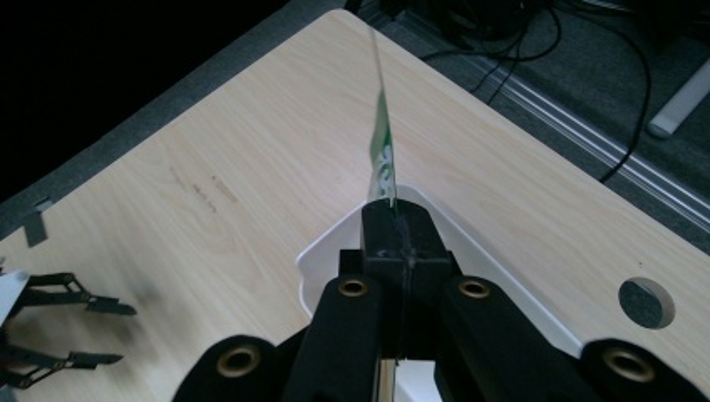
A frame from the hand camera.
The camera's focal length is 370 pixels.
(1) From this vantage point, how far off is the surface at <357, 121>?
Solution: roughly 0.464 meters
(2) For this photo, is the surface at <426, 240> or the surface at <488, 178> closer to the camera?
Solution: the surface at <426, 240>
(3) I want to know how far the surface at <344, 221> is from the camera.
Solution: roughly 0.312 meters
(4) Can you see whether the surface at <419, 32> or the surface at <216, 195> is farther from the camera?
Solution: the surface at <419, 32>
